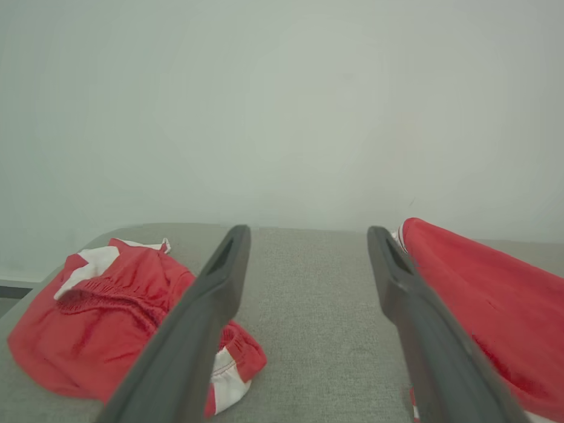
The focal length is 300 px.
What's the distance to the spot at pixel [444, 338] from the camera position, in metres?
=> 0.061 meters
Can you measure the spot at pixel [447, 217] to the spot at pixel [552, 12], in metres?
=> 0.438 meters
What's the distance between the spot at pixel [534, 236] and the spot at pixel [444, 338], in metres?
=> 0.865 meters
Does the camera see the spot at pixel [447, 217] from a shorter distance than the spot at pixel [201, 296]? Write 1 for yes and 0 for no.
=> 0
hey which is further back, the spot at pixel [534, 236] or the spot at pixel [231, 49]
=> the spot at pixel [534, 236]
